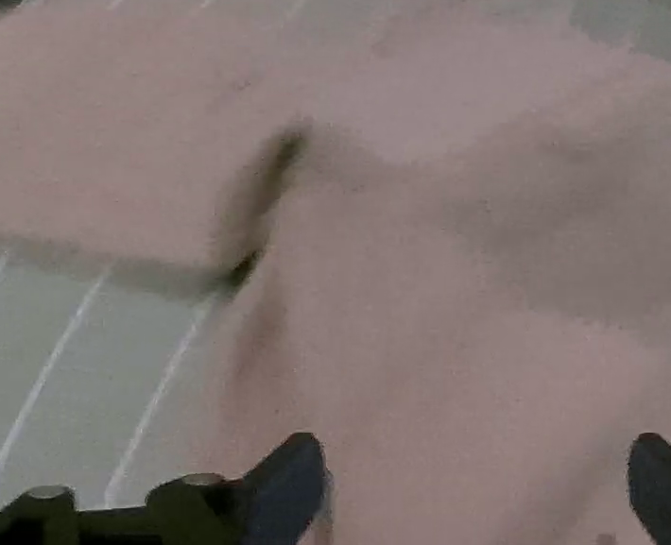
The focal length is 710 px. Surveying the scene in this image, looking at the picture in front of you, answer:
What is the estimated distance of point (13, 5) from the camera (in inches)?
11.31

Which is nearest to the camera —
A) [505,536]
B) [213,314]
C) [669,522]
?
[669,522]

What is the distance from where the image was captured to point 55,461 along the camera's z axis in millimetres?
197

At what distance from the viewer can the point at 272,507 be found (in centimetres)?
11.4

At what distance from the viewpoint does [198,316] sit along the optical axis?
0.742 ft

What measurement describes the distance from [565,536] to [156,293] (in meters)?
0.15

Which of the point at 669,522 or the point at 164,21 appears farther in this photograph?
the point at 164,21

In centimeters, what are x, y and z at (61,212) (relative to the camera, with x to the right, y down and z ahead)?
(-9.9, -2.1, 23.9)

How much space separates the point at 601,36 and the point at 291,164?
183mm

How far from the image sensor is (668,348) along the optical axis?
23.5cm

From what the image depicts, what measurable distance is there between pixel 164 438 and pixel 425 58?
188 millimetres

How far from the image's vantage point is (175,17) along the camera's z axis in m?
0.29

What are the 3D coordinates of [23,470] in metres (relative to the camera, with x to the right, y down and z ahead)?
(-0.097, 0.059, 0.194)

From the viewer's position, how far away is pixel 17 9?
0.29m

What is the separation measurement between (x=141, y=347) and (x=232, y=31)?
147 millimetres

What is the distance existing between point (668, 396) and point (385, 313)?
4.12 inches

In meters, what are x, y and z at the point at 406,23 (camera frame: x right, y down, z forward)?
(0.030, -0.114, 0.308)

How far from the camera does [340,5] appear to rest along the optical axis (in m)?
0.31

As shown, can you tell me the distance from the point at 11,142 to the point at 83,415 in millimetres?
114

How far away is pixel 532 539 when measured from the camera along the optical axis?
193mm

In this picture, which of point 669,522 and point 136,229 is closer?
point 669,522

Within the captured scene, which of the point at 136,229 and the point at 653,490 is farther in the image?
the point at 136,229

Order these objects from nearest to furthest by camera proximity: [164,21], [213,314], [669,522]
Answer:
[669,522], [213,314], [164,21]
